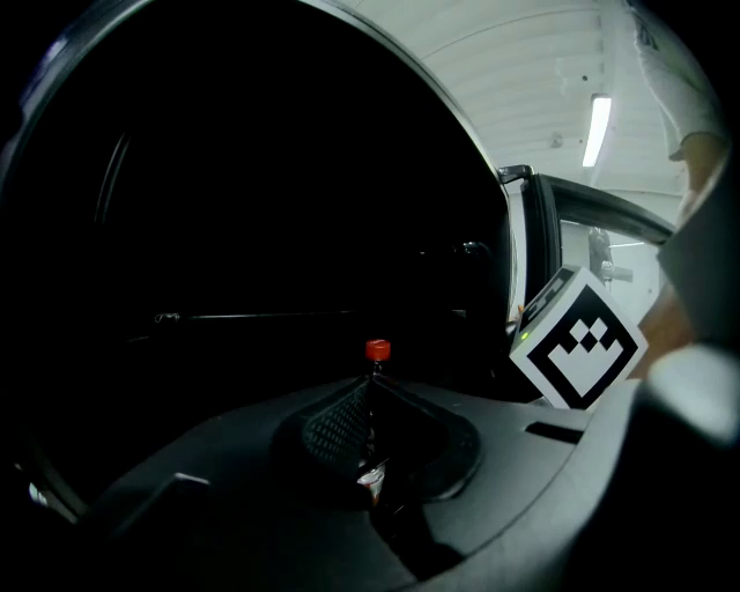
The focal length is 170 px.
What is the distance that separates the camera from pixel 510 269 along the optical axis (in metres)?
0.186

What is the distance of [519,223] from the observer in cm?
230.8

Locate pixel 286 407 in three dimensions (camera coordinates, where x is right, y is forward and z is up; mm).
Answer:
(-39, 68, -52)

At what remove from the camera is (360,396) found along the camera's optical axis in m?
0.095

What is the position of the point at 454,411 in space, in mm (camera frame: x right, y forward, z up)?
(35, 61, -48)

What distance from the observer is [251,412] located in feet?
0.197

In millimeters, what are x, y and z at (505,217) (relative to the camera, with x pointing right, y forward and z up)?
(175, 181, 101)

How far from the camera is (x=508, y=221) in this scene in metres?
0.181

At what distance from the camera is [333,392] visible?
0.086 m

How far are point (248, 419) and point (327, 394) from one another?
0.040m

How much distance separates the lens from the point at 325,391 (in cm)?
8.8

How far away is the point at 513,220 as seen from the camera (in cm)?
238.0

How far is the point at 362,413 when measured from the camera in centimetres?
9.4
